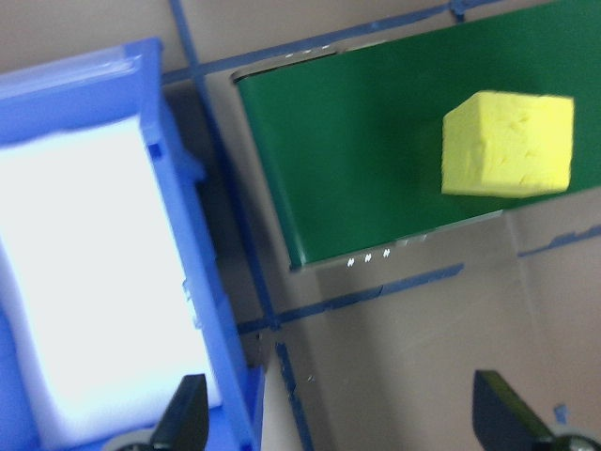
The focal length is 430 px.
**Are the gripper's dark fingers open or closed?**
They are open.

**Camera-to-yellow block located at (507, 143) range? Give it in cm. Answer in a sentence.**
Measured from the camera, the yellow block located at (507, 143) is 27.4 cm away.

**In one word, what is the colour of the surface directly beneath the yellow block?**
Green

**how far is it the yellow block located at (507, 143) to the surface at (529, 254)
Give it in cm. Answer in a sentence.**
Taking depth into account, the yellow block located at (507, 143) and the surface at (529, 254) are 16.5 cm apart.

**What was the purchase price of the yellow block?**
Cannot be determined from the photo.

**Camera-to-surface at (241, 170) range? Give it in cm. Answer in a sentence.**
The photo places the surface at (241, 170) at a depth of 38.3 cm.

